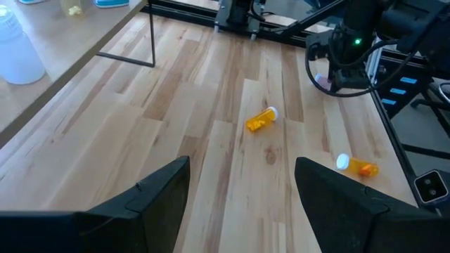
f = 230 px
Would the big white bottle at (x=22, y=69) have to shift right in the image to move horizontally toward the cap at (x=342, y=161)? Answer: yes
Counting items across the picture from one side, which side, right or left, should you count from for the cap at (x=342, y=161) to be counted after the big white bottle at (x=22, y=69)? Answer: left
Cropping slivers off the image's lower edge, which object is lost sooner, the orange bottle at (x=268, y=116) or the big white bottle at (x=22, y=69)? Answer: the orange bottle
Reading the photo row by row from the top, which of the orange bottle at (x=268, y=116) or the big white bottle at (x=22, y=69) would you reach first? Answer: the big white bottle
